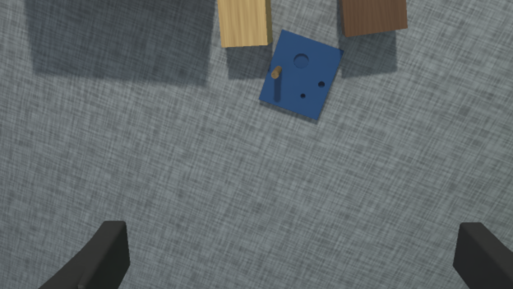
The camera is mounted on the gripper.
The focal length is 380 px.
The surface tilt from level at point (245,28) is 0°.
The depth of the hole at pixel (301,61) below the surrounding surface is 4 mm.
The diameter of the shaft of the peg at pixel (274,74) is 7 mm.
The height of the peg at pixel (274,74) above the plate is 31 mm.
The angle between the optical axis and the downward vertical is 22°.
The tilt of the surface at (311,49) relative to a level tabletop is 0°.
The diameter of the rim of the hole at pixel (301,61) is 14 mm.
